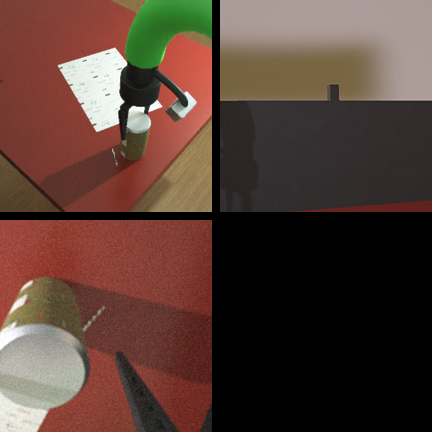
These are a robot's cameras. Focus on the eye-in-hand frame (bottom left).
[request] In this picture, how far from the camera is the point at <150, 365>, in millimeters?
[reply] Approximately 308 mm.
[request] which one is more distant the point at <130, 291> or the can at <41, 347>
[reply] The point at <130, 291>.
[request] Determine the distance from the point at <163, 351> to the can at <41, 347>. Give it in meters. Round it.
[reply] Approximately 0.20 m.
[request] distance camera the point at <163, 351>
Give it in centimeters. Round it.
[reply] Approximately 30 cm.
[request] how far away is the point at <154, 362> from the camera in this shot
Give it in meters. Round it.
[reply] Approximately 0.31 m.
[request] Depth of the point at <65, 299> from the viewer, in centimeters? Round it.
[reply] Approximately 19 cm.
